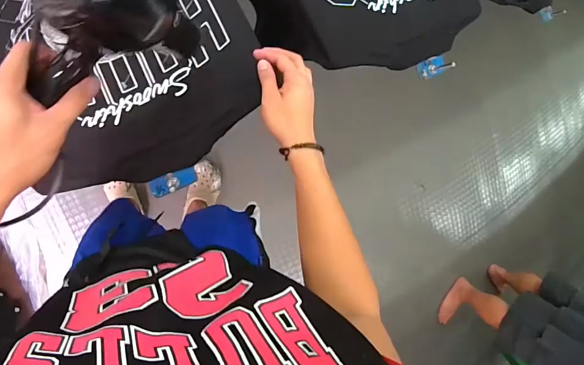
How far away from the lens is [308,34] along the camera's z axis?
58.2 centimetres

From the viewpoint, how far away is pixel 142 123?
0.515 meters

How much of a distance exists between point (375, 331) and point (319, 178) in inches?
7.44

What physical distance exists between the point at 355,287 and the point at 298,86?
0.248m

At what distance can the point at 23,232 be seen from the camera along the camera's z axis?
3.824ft

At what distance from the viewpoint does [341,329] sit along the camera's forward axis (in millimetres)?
313

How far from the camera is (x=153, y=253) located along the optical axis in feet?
1.697

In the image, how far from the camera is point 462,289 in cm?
157.1

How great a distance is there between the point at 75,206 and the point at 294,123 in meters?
1.139

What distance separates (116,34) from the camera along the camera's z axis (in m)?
0.252

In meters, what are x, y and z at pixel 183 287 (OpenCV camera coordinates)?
(-0.101, 0.103, 0.345)

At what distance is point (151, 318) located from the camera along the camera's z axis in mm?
278

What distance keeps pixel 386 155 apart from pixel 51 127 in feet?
4.947

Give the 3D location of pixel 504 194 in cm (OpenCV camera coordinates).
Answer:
(118.4, 6.8, 181.1)

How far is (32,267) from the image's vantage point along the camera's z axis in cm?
117.9

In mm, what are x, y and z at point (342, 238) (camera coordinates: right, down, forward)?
(62, 64, 440)
